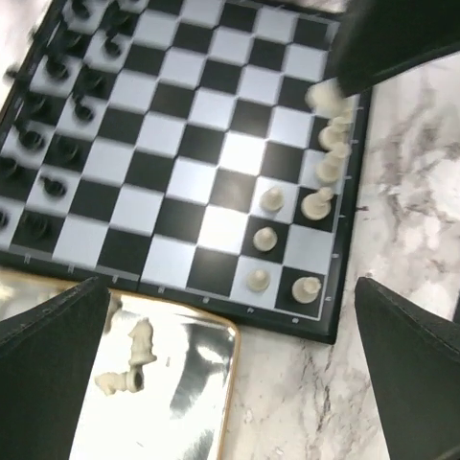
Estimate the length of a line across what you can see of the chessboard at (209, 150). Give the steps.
Real size ≈ 27.7 cm
Opposite edges: (6, 103), (358, 186)
Apparent size = √((358 - 6)² + (186 - 103)²) = 362 px
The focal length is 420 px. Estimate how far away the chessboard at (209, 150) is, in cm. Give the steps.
Distance from the camera = focal length · real size / apparent size = 420 · 27.7 / 362 = 32.1 cm
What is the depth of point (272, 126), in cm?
32.5
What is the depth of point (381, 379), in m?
0.119
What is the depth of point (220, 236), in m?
0.298
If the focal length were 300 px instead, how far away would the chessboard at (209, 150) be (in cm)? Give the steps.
Distance from the camera = focal length · real size / apparent size = 300 · 27.7 / 362 = 23.0 cm
